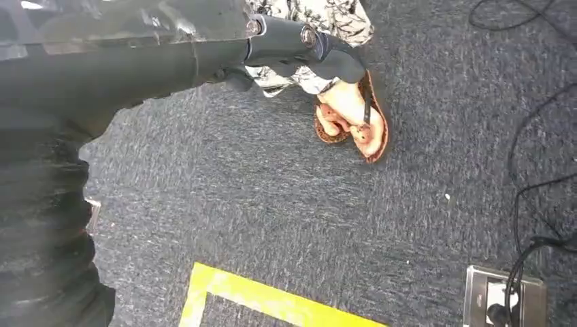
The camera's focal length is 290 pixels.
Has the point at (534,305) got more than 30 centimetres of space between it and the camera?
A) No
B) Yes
B
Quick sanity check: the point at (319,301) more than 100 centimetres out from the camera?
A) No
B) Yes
A
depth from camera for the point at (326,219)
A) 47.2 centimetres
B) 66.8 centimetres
B
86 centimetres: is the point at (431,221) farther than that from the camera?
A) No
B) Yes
A
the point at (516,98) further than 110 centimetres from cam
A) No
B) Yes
A
